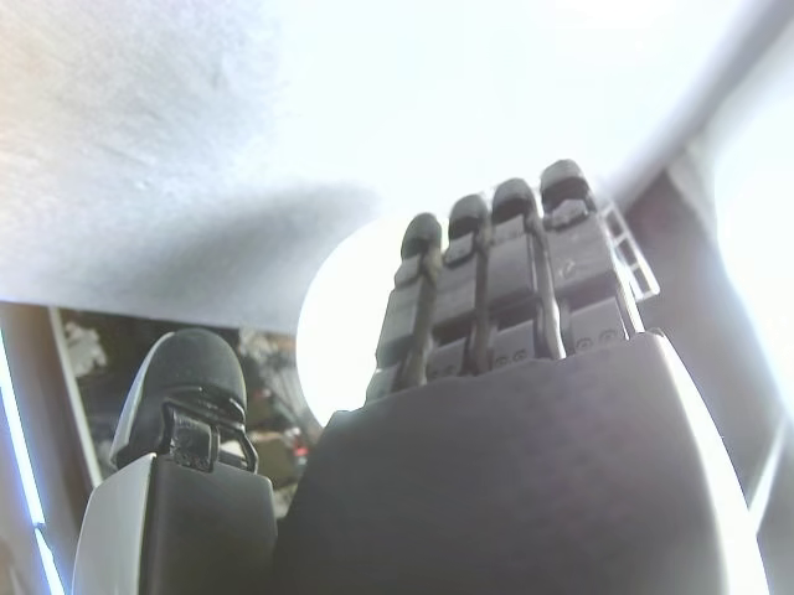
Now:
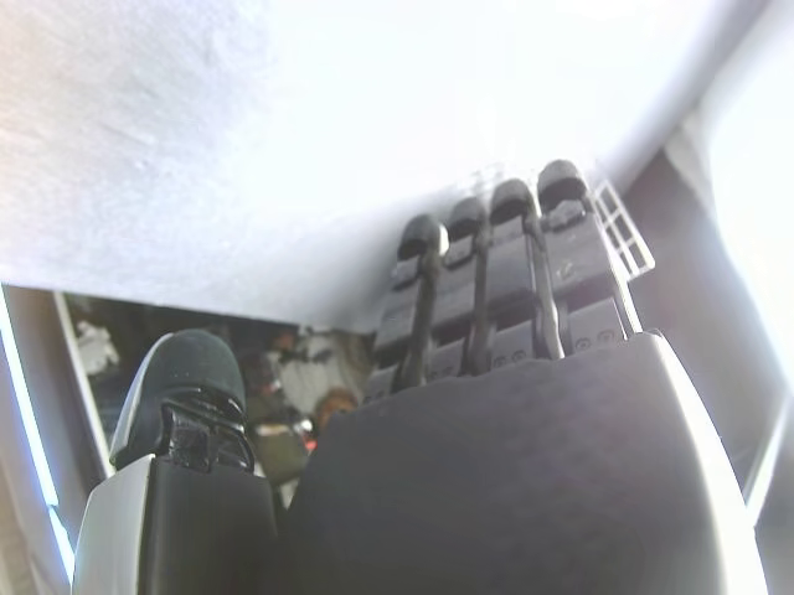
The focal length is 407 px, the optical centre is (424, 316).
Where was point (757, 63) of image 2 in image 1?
[764, 91]
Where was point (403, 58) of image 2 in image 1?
[414, 83]
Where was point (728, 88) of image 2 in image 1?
[734, 114]
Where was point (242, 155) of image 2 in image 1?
[246, 175]
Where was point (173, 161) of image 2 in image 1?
[175, 181]
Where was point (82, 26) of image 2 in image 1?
[85, 49]
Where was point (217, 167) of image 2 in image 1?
[220, 187]
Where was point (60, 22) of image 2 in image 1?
[62, 45]
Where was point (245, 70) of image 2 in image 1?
[253, 93]
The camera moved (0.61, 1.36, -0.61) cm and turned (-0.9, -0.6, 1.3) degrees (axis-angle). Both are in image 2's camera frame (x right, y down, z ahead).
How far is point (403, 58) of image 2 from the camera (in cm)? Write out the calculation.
In image 1: (414, 83)
Lens distortion: small
Corrected for the turn = (414, 83) rotated by (0.9, 0.6, -1.3) degrees = (413, 75)
Parallax in y = 75 - 58 = 17 px
Pixels from centre = 75 - 316 = -241 px
Depth = (focal length × move down - pixels from centre × move ahead) / parallax = (407 × 1.36 - (-241) × (-0.61)) / 17 = (553.52 - 147.01) / 17 = 406.51 / 17 = 23.9 cm
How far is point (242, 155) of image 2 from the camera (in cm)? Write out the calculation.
In image 1: (246, 175)
Lens distortion: small
Corrected for the turn = (246, 175) rotated by (0.9, 0.6, -1.3) degrees = (247, 173)
Parallax in y = 173 - 155 = 18 px
Pixels from centre = 173 - 316 = -143 px
Depth = (focal length × move down - pixels from centre × move ahead) / parallax = (407 × 1.36 - (-143) × (-0.61)) / 18 = (553.52 - 87.23) / 18 = 466.29 / 18 = 25.9 cm
